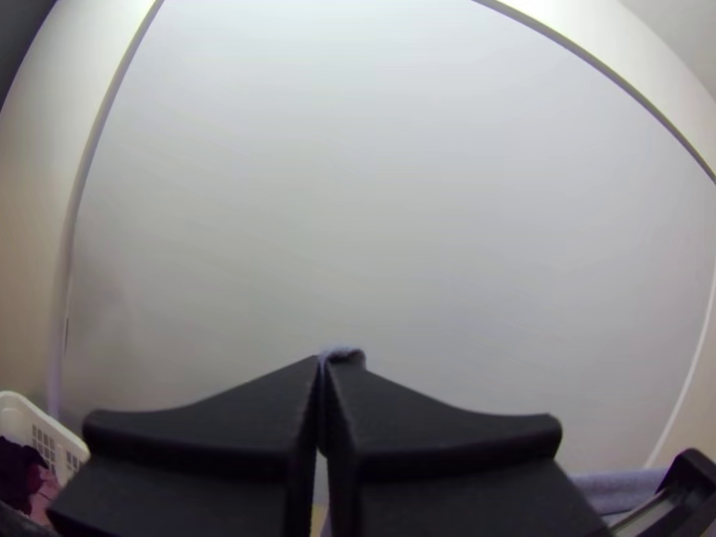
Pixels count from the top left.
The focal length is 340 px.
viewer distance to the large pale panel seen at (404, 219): 660 mm.
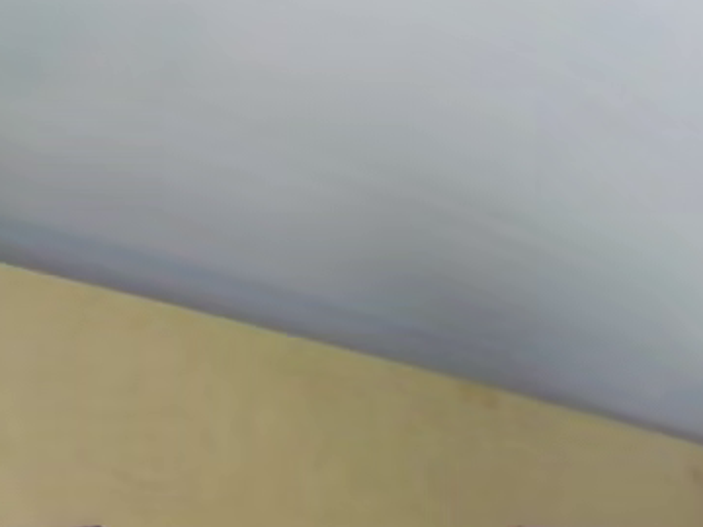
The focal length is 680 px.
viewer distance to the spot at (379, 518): 471 mm.
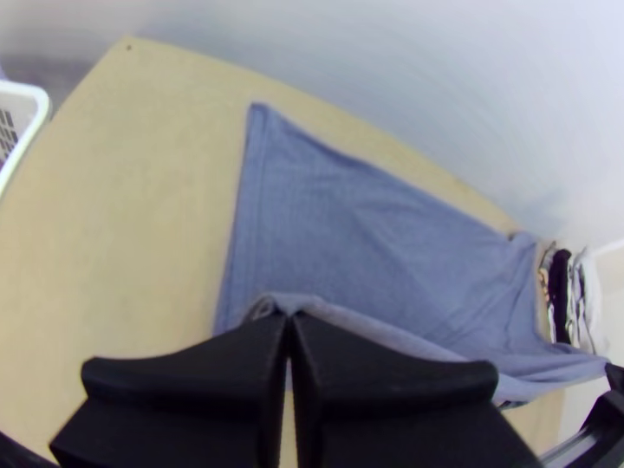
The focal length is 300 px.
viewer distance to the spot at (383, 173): 389 mm.
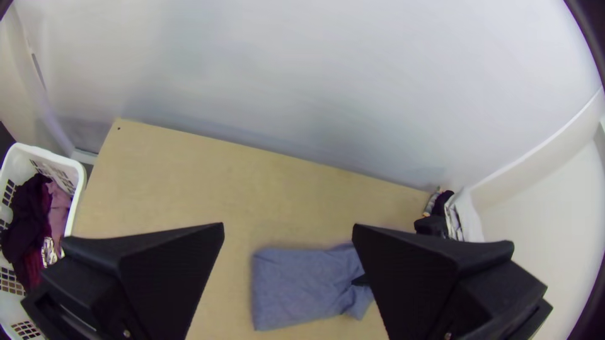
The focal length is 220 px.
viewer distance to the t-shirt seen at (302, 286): 393 mm.
